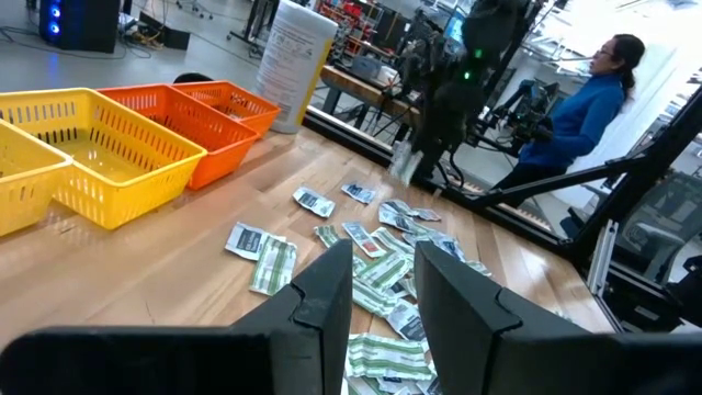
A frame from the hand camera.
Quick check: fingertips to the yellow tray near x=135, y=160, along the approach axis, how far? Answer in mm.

274 millimeters

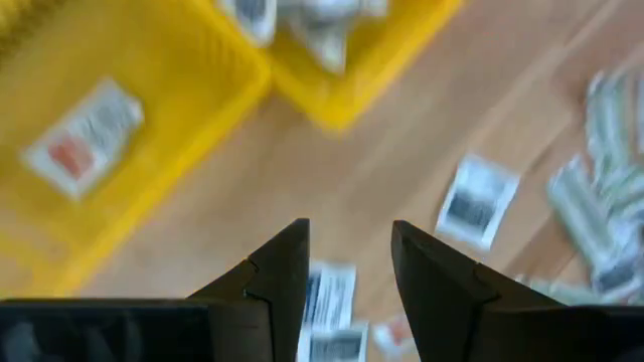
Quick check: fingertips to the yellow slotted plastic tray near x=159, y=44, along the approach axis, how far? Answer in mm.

93 millimeters

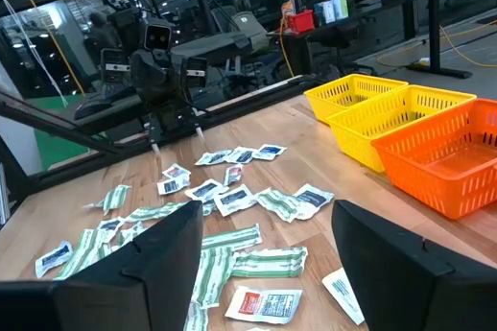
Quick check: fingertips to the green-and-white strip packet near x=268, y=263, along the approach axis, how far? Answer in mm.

162 millimeters

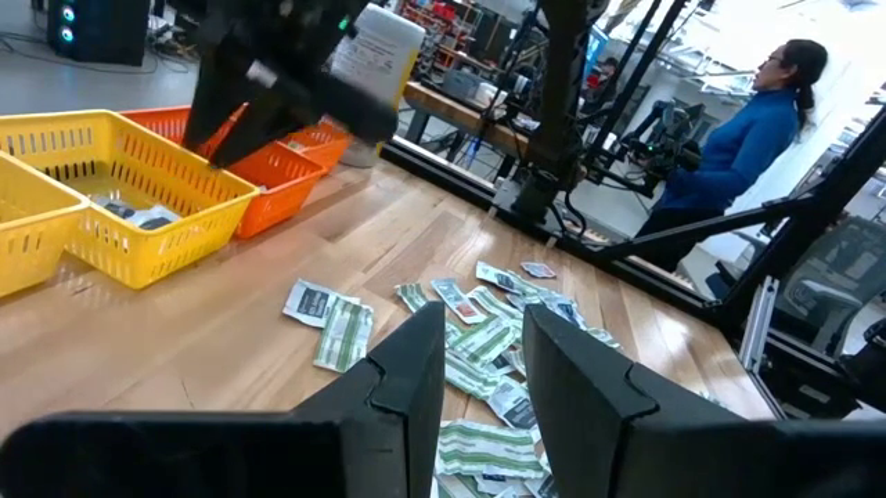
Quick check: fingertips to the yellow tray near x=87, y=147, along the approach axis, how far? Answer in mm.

270 millimeters

